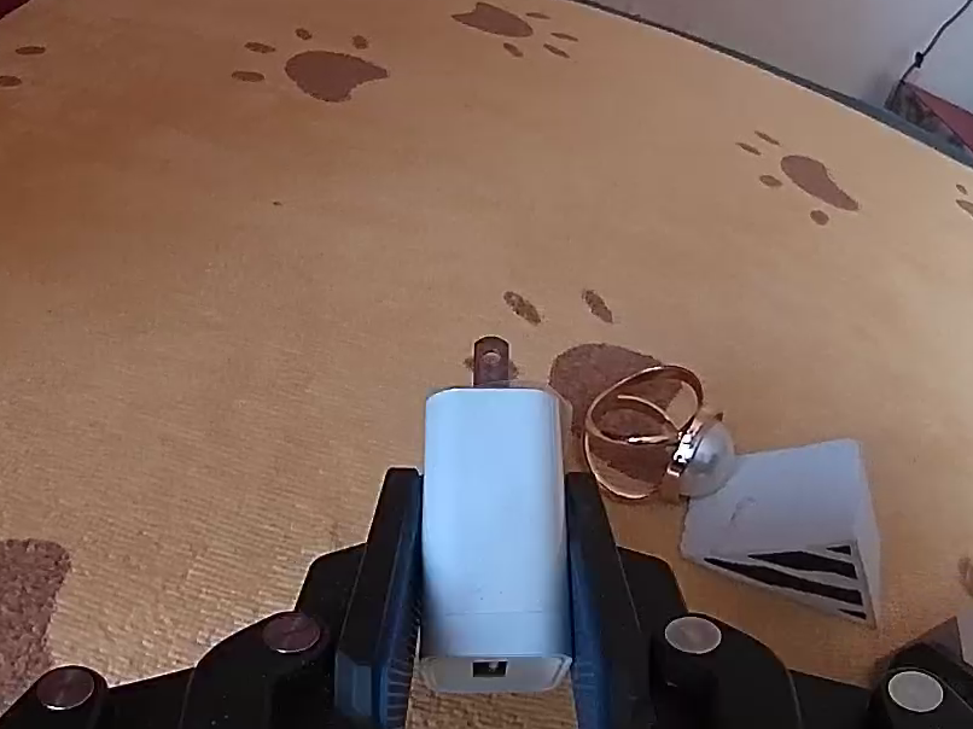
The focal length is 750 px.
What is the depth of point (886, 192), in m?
0.340
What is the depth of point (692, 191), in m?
0.280
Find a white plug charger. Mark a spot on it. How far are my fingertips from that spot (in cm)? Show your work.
Where the fingertips would meet: at (484, 494), depth ≈ 13.1 cm
White plug charger: at (494, 531), depth ≈ 10.1 cm
Ahead = object depth − fingertip depth = 10.1 − 13.1 = -3.0 cm
Right of the fingertips ≈ 0.1 cm
Down from the fingertips ≈ -0.2 cm
Distance = √(ahead² + right² + down²) = √((-3.0)² + 0.1² + (-0.2)²) = 3.0 cm
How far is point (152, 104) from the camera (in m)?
0.237
